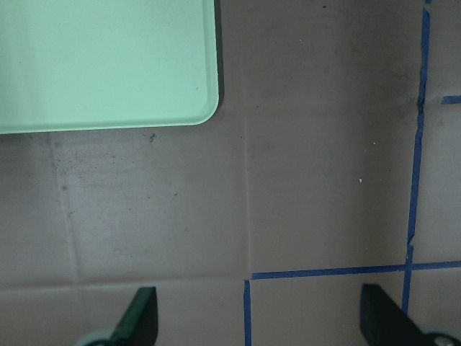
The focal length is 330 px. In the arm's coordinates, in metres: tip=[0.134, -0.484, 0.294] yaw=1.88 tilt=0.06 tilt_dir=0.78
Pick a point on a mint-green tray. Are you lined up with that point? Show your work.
Mint-green tray: pixel (87, 64)
Going straight down, the gripper lands at: (236, 183)
Offset right in the picture ≈ -0.180 m
Offset up in the picture ≈ 0.156 m
Picture right, in the arm's axes = (cos(yaw), sin(yaw)) = (cos(1.88), sin(1.88)) = (-0.304, 0.953)
Picture up, in the arm's axes = (-sin(yaw), cos(yaw)) = (-0.953, -0.304)
Move = offset right × picture right + offset up × picture up = -0.180 × (-0.304, 0.953) + 0.156 × (-0.953, -0.304) = (-0.094, -0.219) m
Goal = tip + move = (0.134, -0.484) + (-0.094, -0.219) = (0.040, -0.703) m
Length of the move = √((-0.094)² + (-0.219)²) = 0.238 m
Lined up (within 0.02 m)? 0.238 ≥ 0.02, so no
